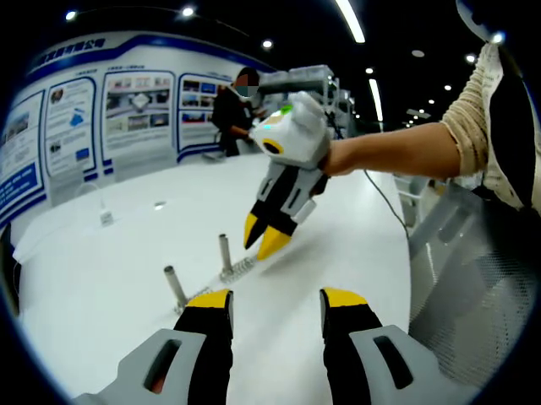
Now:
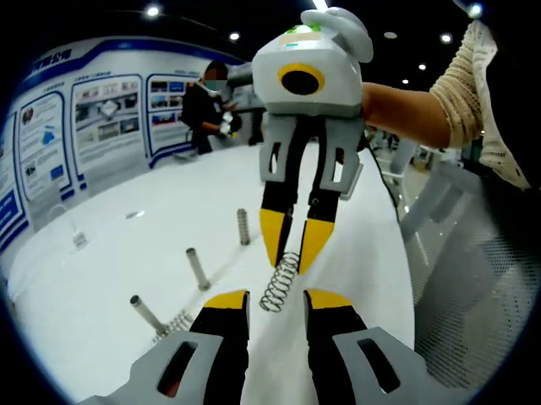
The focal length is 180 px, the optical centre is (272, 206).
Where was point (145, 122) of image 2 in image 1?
[175, 119]
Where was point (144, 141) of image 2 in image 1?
[172, 136]
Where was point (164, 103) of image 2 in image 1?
[195, 102]
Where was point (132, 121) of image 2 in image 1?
[162, 116]
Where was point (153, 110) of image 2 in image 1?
[184, 108]
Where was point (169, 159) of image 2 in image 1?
[197, 157]
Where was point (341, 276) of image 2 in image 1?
[348, 276]
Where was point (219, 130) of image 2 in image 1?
[247, 135]
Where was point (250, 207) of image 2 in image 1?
hidden
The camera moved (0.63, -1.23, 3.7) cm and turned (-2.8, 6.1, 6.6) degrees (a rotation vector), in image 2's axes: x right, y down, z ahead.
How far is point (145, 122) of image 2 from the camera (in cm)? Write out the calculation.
In image 1: (175, 119)
Lens distortion: too large to triangulate
Depth ≈ 159.4 cm
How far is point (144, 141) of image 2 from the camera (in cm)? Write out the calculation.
In image 1: (172, 136)
Lens distortion: too large to triangulate
Depth ≈ 165.4 cm
